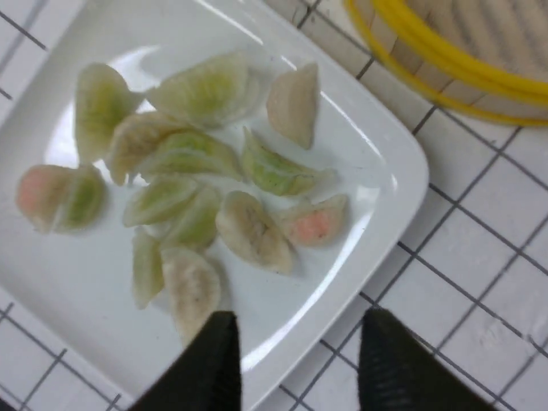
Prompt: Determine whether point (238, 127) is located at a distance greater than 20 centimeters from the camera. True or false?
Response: true

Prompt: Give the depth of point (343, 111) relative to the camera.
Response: 31.3 centimeters

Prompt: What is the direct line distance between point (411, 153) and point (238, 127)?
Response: 10.7 centimeters

